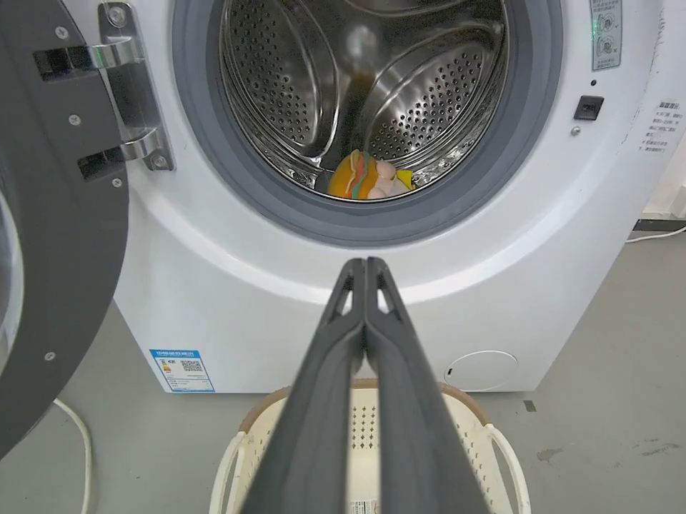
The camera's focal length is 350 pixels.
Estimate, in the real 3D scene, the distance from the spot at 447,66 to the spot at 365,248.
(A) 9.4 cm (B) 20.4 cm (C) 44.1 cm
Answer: C
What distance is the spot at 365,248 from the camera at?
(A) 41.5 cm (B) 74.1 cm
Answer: A
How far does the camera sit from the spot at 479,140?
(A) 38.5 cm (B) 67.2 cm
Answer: A
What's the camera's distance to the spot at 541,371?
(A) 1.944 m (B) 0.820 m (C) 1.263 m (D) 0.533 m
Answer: D
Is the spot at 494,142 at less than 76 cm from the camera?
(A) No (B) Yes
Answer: B
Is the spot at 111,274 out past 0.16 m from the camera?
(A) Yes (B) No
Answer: A
